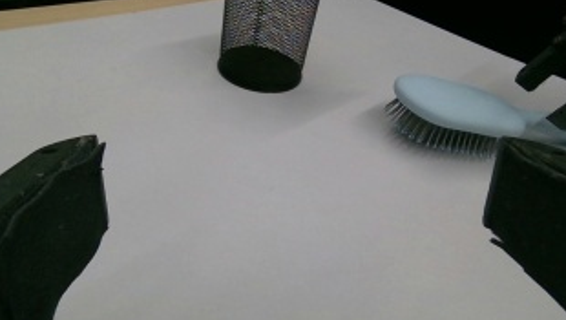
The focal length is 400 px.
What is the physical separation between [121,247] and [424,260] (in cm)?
17.6

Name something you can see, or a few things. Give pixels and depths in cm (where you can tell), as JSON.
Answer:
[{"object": "hairbrush", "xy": [468, 110], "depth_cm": 31.6}, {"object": "mesh cup", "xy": [271, 19]}]

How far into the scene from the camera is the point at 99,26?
402 mm

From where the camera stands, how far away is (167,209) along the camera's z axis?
23.6 centimetres

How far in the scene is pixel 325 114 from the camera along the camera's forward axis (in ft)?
1.159

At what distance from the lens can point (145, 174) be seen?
254mm

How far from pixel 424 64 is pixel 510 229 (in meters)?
0.431

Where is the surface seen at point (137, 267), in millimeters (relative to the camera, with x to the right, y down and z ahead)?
(-75, 55, 203)

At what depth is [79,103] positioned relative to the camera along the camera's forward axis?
0.299 meters

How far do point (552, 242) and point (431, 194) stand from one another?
224mm

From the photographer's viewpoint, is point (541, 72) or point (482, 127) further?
point (541, 72)

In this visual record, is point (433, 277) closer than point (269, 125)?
Yes

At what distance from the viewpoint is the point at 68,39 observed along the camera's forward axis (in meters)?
0.370

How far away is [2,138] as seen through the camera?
10.01 inches

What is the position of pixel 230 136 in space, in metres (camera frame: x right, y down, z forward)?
(-0.040, -0.018, 0.303)

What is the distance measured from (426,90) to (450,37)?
0.311 m

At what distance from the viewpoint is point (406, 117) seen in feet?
1.152
